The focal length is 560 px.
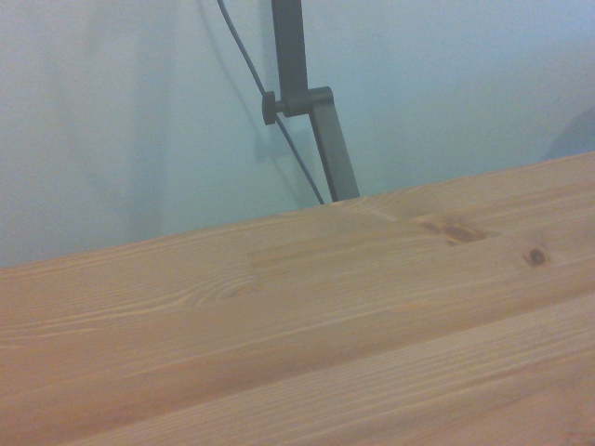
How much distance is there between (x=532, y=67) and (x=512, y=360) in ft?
1.97

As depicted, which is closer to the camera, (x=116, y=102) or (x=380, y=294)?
(x=380, y=294)

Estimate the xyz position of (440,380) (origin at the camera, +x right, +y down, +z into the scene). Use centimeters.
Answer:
(9.2, 9.5, 35.7)

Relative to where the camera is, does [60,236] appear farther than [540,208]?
Yes

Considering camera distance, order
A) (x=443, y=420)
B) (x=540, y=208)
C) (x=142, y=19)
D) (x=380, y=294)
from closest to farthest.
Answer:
(x=443, y=420) < (x=380, y=294) < (x=540, y=208) < (x=142, y=19)

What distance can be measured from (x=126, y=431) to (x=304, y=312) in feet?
0.45

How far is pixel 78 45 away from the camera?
615 millimetres

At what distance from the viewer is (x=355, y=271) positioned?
42.9 centimetres

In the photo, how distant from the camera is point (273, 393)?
34.7 centimetres

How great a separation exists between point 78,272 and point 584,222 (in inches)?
16.22

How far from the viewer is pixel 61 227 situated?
2.438 feet

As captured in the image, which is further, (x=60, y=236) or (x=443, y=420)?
(x=60, y=236)

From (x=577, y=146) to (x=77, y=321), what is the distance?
87.6 centimetres

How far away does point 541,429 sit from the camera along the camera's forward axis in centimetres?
33.3

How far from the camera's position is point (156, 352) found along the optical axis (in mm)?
369

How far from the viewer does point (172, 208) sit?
77.9 centimetres

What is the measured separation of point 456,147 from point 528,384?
0.58 m

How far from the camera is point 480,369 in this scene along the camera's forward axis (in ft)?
1.19

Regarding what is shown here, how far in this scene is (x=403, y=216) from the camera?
18.95 inches

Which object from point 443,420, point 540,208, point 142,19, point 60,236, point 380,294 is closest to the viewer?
point 443,420

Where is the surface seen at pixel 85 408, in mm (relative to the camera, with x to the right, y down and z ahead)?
(-124, 106, 337)

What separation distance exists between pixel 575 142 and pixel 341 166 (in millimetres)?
587

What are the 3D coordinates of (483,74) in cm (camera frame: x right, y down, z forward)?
(27.1, -22.3, 81.3)
